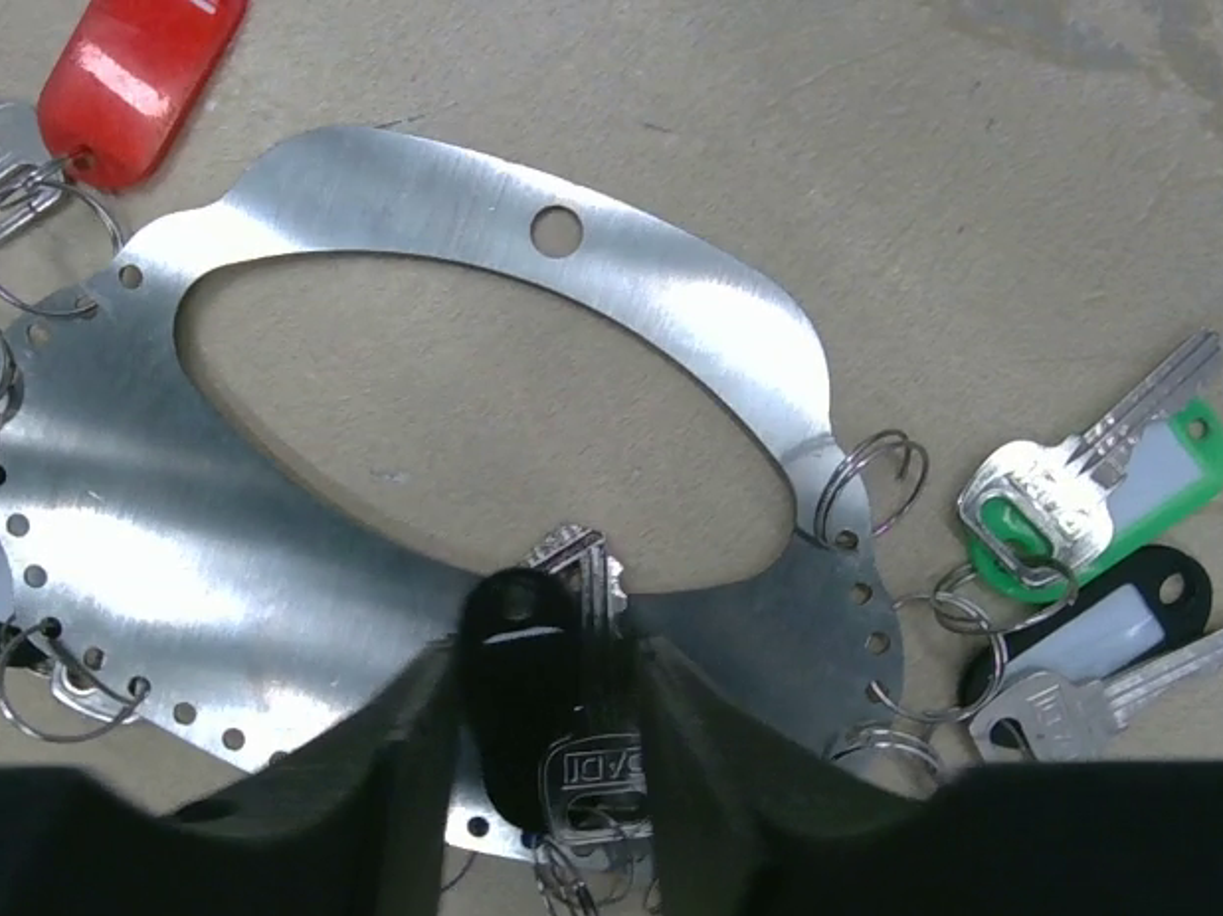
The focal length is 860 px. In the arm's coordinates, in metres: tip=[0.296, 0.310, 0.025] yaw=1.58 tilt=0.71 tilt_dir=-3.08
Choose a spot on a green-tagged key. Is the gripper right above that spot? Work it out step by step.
Green-tagged key: pixel (1065, 503)
Where the gripper would land: (549, 637)
Error right in the picture ≈ 0.090 m
Error up in the picture ≈ 0.022 m
Picture right, in the arm's axes = (cos(yaw), sin(yaw)) = (cos(1.58), sin(1.58)) = (-0.009, 1.000)
Picture up, in the arm's axes = (-sin(yaw), cos(yaw)) = (-1.000, -0.009)
Move = error right * picture right + error up * picture up = 0.090 * (-0.009, 1.000) + 0.022 * (-1.000, -0.009) = (-0.023, 0.090) m
Goal = tip + move = (0.296, 0.310) + (-0.023, 0.090) = (0.273, 0.400) m
Distance to move = sqrt((-0.023)^2 + 0.090^2) = 0.093 m
Lined up (within 0.02 m)? 0.093 >= 0.02, so no
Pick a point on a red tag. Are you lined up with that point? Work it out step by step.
Red tag: pixel (145, 48)
Where the gripper would land: (549, 637)
Error right in the picture ≈ -0.070 m
Error up in the picture ≈ 0.101 m
Picture right, in the arm's axes = (cos(yaw), sin(yaw)) = (cos(1.58), sin(1.58)) = (-0.009, 1.000)
Picture up, in the arm's axes = (-sin(yaw), cos(yaw)) = (-1.000, -0.009)
Move = error right * picture right + error up * picture up = -0.070 * (-0.009, 1.000) + 0.101 * (-1.000, -0.009) = (-0.100, -0.071) m
Goal = tip + move = (0.296, 0.310) + (-0.100, -0.071) = (0.196, 0.239) m
Distance to move = sqrt((-0.100)^2 + (-0.071)^2) = 0.123 m
Lined up (within 0.02 m)? 0.123 >= 0.02, so no
